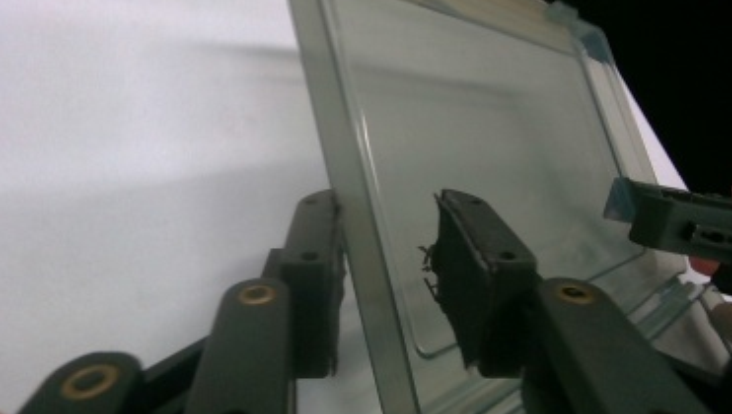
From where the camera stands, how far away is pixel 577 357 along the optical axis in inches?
2.19

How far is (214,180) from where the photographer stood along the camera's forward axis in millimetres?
116

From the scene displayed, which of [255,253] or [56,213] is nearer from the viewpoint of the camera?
[56,213]

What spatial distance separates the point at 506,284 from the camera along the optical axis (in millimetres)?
73

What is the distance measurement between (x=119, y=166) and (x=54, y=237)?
0.02 m

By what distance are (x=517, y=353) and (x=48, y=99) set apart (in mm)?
116

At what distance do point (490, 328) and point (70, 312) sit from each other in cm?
8.2

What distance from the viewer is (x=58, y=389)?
50mm

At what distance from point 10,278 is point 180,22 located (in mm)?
89

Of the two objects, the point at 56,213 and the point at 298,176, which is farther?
the point at 298,176

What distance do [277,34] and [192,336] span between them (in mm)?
110

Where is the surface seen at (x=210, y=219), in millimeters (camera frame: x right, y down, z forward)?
(-41, 3, 111)

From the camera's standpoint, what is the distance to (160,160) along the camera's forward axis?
4.30 inches

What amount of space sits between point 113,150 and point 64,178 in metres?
0.01

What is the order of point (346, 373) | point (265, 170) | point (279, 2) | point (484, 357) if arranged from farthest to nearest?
point (279, 2)
point (265, 170)
point (346, 373)
point (484, 357)

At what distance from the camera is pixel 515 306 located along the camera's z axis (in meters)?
0.07

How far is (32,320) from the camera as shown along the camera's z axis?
0.08m

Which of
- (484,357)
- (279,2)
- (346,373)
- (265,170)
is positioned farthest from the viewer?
(279,2)

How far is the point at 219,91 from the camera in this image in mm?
129

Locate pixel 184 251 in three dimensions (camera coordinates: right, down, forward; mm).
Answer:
(-45, 11, 104)

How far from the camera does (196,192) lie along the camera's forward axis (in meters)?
0.11

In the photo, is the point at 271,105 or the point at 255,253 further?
the point at 271,105

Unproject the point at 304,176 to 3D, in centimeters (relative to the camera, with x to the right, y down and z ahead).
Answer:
(-1.9, -1.0, 13.3)
